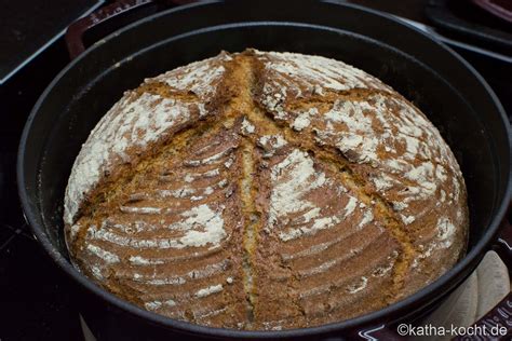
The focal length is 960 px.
Input: How far apart are the spot at pixel (170,109) and the round loaf of bread near (265,195) in real space, point to point? (in mm)
Output: About 84 millimetres.
Input: What distance is the round loaf of bread near (265,195) from the camera at? (in mm)
Output: The round loaf of bread near (265,195) sits about 519 millimetres away.
Input: I need to know if the spot at pixel (375,138) is closer than 300 millimetres to the camera. Yes or no?
Output: No.
